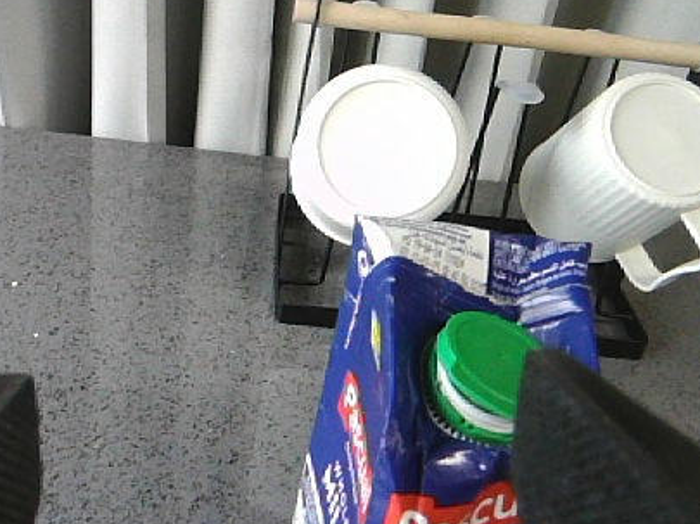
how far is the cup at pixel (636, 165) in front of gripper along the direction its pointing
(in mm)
The fingertips would draw level with the cup at pixel (636, 165) after a forward move of 302 millimeters.
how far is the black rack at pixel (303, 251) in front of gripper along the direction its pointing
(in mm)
The fingertips would draw level with the black rack at pixel (303, 251) after a forward move of 417 millimeters.
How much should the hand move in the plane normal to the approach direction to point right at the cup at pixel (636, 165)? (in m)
The sideways and vertical offset from the gripper's axis to the cup at pixel (636, 165) is 0.172 meters right and 0.058 meters down.
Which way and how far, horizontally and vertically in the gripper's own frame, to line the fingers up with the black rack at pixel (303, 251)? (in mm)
The in-plane displacement from the gripper axis to the black rack at pixel (303, 251) amounts to 10 millimeters right and 154 millimeters down.
